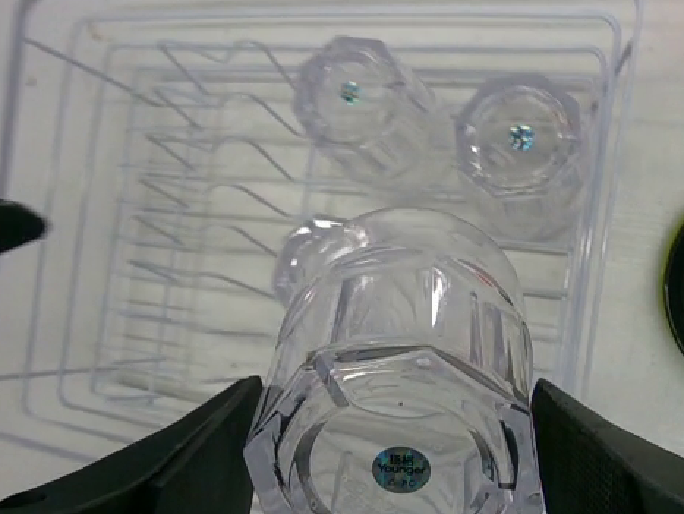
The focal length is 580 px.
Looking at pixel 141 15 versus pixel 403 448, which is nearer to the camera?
pixel 403 448

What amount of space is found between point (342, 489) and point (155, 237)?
1.353 feet

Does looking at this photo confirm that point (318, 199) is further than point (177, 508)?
Yes

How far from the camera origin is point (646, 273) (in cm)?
35.5

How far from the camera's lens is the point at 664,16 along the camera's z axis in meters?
0.367

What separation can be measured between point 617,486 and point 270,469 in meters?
0.075

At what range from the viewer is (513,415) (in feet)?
0.387

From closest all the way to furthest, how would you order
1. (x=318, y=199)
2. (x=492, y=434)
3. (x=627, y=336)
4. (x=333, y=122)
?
(x=492, y=434)
(x=333, y=122)
(x=627, y=336)
(x=318, y=199)

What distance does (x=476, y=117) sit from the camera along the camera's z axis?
11.70 inches

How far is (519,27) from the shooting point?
40.4 cm

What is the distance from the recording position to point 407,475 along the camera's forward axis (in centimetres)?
12.7

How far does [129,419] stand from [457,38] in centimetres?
40.3

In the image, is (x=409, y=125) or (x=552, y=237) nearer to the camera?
(x=409, y=125)

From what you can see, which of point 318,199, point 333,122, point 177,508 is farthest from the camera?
point 318,199

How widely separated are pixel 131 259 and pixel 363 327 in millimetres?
427

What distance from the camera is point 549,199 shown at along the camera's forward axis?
1.009 feet

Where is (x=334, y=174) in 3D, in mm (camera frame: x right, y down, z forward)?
(-5, -62, 447)

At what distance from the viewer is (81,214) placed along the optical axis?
21.24 inches

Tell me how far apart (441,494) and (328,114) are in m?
0.244

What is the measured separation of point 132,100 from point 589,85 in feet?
1.238

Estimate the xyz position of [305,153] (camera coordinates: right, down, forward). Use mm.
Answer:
(-27, -80, 459)

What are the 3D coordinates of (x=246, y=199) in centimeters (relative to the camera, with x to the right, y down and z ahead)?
(-7.5, -4.5, 47.5)

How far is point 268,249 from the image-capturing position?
463 mm
